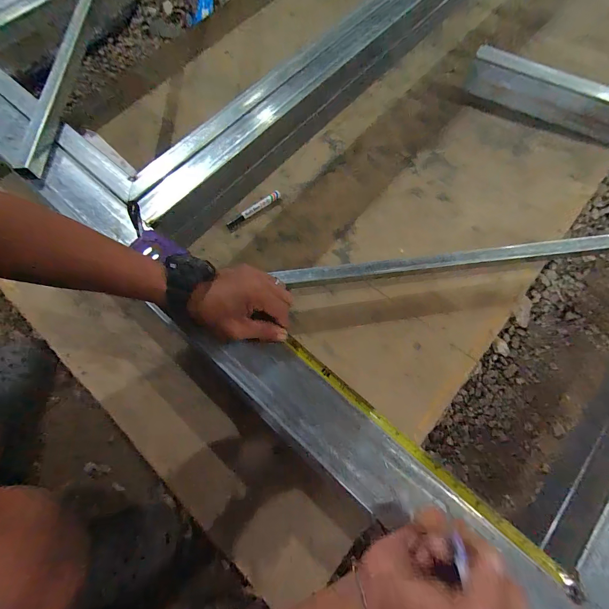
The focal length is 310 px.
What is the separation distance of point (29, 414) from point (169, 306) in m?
0.428

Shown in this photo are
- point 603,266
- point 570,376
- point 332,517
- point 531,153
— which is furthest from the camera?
point 531,153

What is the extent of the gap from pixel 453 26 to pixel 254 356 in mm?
1069

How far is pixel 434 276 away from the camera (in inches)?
23.58

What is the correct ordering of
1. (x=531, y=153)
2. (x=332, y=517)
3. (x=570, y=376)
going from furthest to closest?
(x=531, y=153) → (x=570, y=376) → (x=332, y=517)

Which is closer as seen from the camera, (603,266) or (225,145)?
(225,145)

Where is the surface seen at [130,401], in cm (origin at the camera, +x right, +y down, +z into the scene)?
(-31.6, 17.6, 56.7)

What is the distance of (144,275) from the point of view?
347 millimetres

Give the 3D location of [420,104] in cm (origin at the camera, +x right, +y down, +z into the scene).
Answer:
(28.6, -49.2, 77.1)

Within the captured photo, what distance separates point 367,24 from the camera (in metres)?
0.586

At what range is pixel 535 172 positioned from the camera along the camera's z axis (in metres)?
0.676

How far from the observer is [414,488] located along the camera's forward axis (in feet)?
1.093

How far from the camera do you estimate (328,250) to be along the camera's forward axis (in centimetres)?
64.4

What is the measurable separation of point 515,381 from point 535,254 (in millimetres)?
227

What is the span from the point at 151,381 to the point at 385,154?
27.24 inches

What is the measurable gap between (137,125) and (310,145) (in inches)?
21.18

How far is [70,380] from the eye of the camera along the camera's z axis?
0.598 m

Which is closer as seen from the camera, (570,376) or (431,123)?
(570,376)

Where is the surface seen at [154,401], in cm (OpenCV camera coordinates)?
(-27.0, 17.4, 56.2)

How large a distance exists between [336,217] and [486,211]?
317 millimetres

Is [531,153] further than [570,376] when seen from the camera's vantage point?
Yes

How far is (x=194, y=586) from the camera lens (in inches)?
18.83

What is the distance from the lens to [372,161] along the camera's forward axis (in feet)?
2.350
